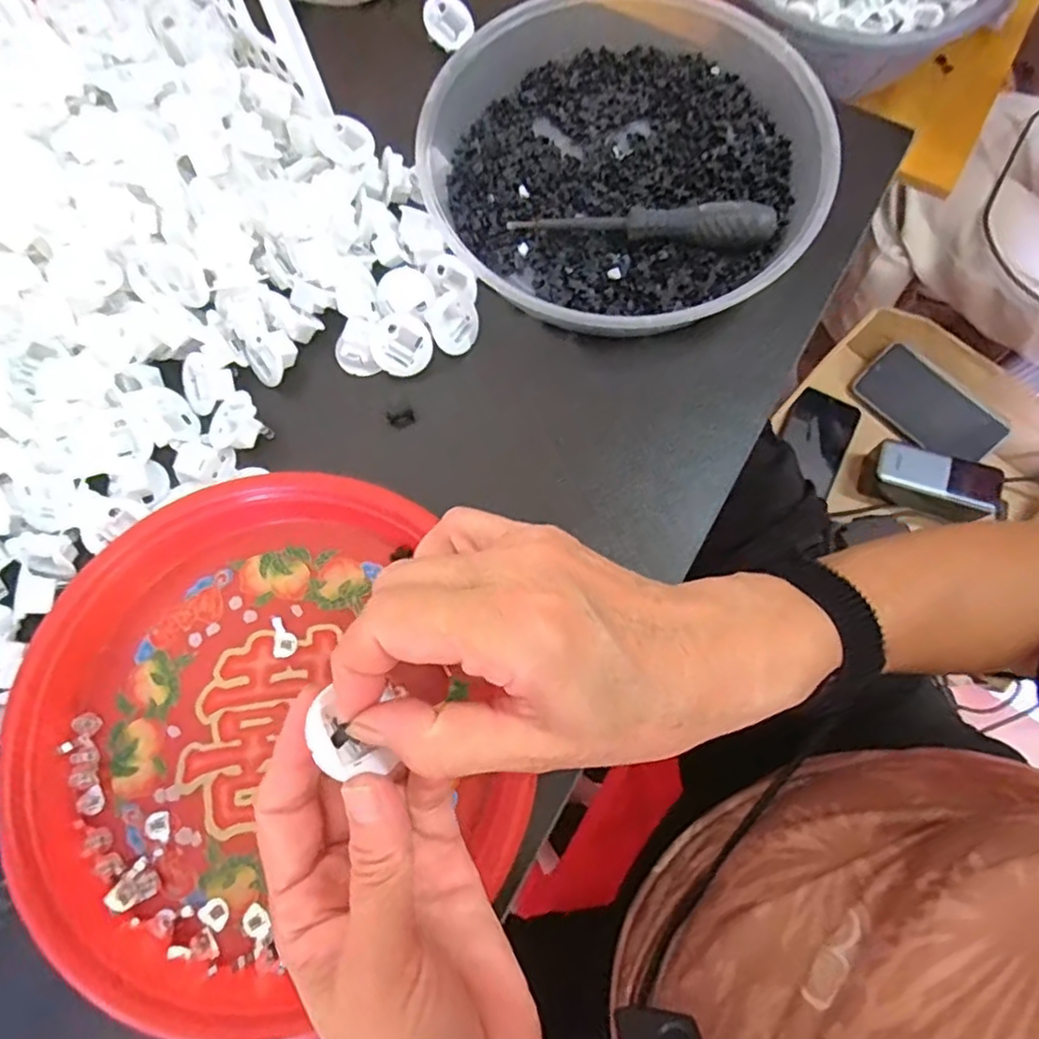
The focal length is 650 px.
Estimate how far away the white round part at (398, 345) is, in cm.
36.2
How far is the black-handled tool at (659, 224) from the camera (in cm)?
36.7
